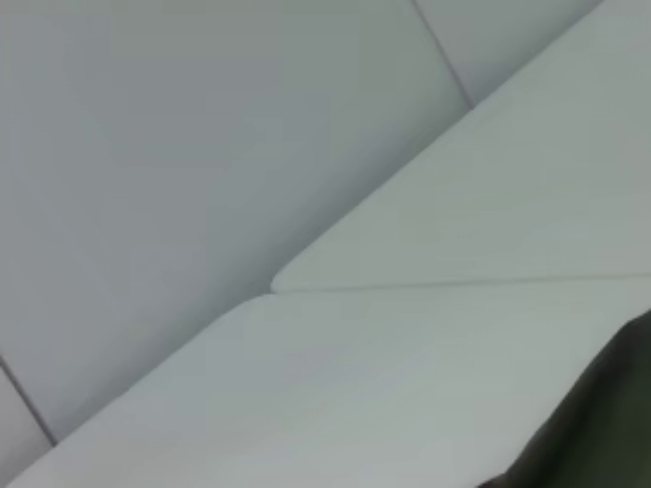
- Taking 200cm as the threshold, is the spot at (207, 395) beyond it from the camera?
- No.
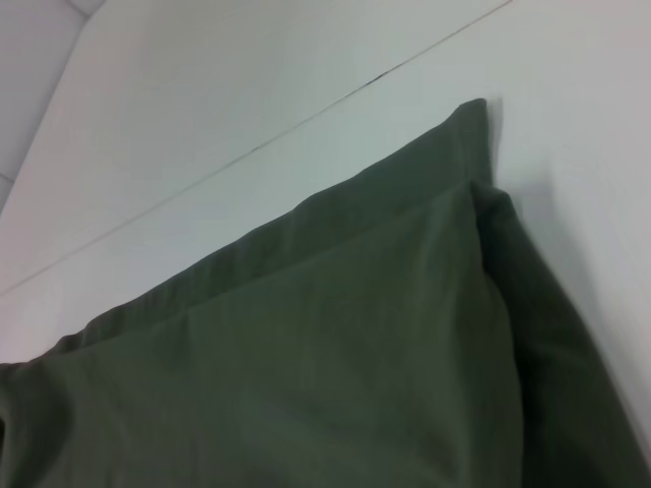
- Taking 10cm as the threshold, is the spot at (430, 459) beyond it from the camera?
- Yes.
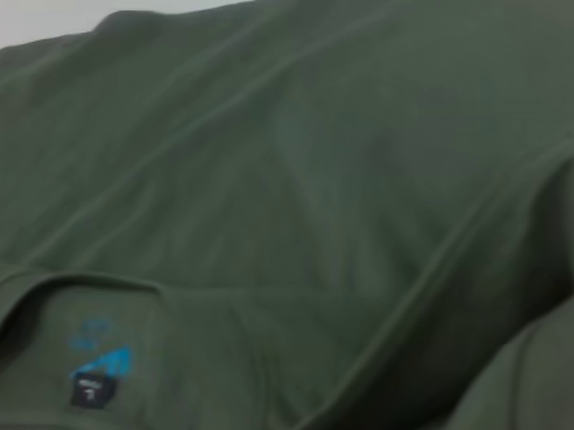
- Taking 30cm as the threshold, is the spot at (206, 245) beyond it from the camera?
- Yes.
